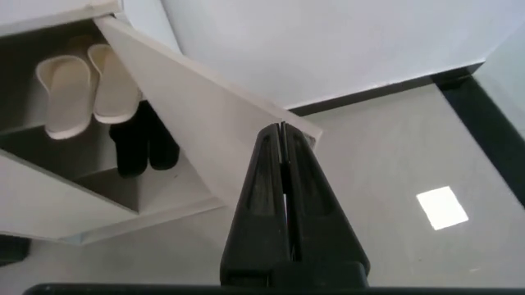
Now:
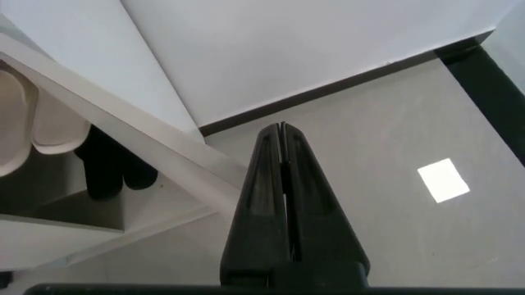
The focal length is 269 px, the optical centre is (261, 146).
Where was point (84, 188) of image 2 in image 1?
[114, 166]
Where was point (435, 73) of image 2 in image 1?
[432, 98]
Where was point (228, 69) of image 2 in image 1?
[245, 77]
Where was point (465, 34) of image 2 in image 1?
[457, 63]
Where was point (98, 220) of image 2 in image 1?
[117, 201]
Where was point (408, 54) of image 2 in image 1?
[406, 78]
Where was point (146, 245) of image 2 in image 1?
[154, 231]
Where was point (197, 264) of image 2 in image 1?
[200, 252]
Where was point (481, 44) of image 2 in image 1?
[473, 74]
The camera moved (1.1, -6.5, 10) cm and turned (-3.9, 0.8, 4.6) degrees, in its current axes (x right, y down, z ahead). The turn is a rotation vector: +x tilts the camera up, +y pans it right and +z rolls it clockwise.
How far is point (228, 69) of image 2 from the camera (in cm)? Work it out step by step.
Same point in image 1: (245, 77)
Lens distortion: small
Without the rotation = (245, 77) rotated by (3.9, -0.8, -4.6) degrees = (235, 59)
Shift in y = 59 − 69 = -10 px
Pixels from centre = 59 − 146 = -87 px
Depth = (focal length × move down − pixels from centre × move ahead) ÷ shift = (269 × (-6.5) − (-87) × 10) ÷ (-10) = (-1748.5 − (-870)) ÷ (-10) = -878.5 ÷ (-10) = 87.8 cm
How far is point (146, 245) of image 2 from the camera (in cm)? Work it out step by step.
Same point in image 1: (154, 231)
Lens distortion: small
Without the rotation = (154, 231) rotated by (3.9, -0.8, -4.6) degrees = (158, 220)
Shift in y = 220 − 245 = -25 px
Pixels from centre = 220 − 146 = 74 px
Depth = (focal length × move down − pixels from centre × move ahead) ÷ shift = (269 × (-6.5) − 74 × 10) ÷ (-25) = (-1748.5 − 740) ÷ (-25) = -2488.5 ÷ (-25) = 99.5 cm
